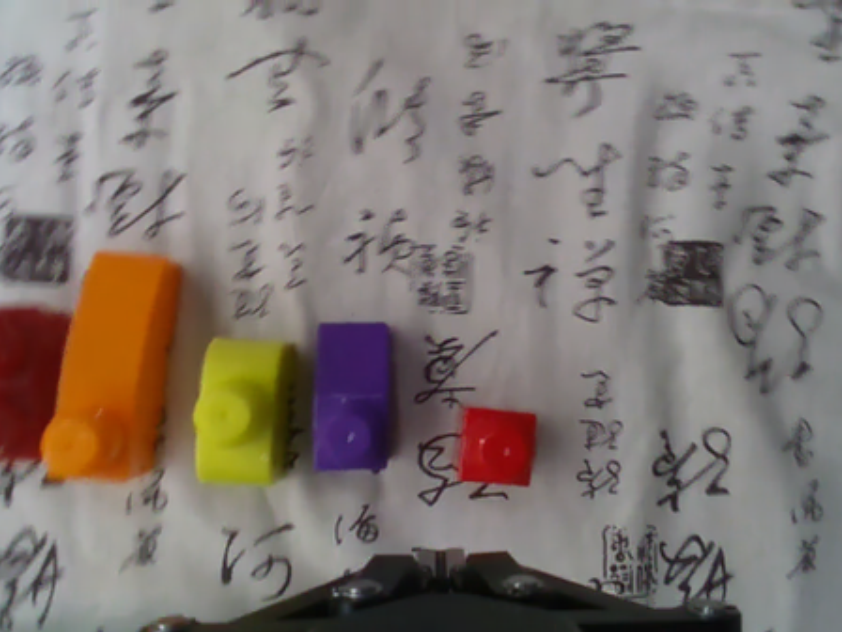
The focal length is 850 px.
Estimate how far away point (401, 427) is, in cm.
39.0
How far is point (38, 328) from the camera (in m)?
0.352
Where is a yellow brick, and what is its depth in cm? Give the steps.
Position in the image: (249, 373)
Edge pixels: (236, 483), (249, 340)
Size in the image = sqrt((249 - 236)**2 + (483 - 340)**2) = 144 px
Actual size ~ 5.9 cm
Depth = focal length * actual size / size in the image = 850 * 5.9 / 144 = 34.8 cm
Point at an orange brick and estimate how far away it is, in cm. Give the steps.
Position in the image: (102, 431)
Edge pixels: (93, 479), (130, 255)
Size in the image = sqrt((130 - 93)**2 + (479 - 255)**2) = 227 px
Actual size ~ 9.6 cm
Depth = focal length * actual size / size in the image = 850 * 9.6 / 227 = 35.9 cm
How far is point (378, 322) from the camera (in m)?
0.374
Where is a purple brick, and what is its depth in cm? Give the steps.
Position in the image: (352, 388)
Edge pixels: (314, 396), (389, 396)
Size in the image = 389 - 314 = 75 px
Actual size ~ 3.1 cm
Depth = focal length * actual size / size in the image = 850 * 3.1 / 75 = 35.1 cm
